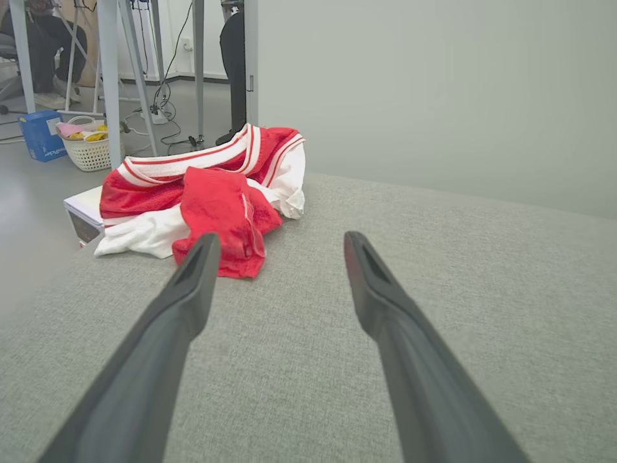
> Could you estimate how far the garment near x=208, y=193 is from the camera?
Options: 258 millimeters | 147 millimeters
258 millimeters
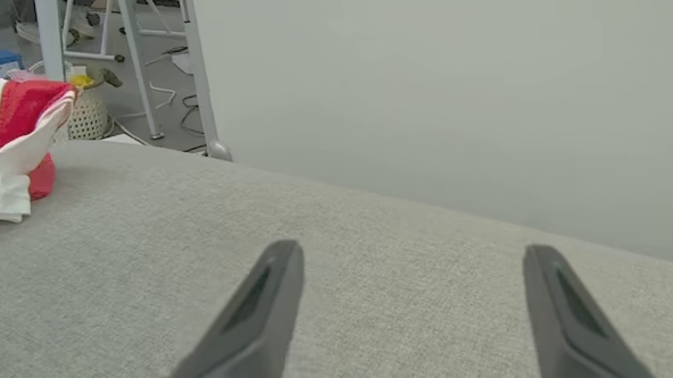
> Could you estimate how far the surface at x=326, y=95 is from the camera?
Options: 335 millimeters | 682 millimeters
682 millimeters
